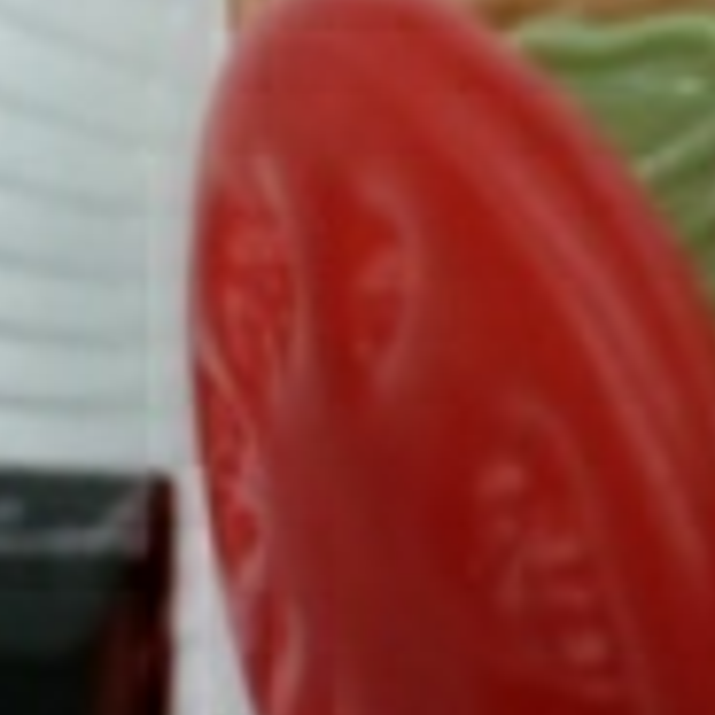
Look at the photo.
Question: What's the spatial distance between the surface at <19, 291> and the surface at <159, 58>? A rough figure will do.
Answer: 31 mm

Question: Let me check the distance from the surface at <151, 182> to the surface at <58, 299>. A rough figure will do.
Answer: 17 mm

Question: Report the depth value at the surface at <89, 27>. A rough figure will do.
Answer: 112 mm

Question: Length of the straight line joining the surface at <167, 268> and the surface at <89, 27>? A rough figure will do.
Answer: 24 mm

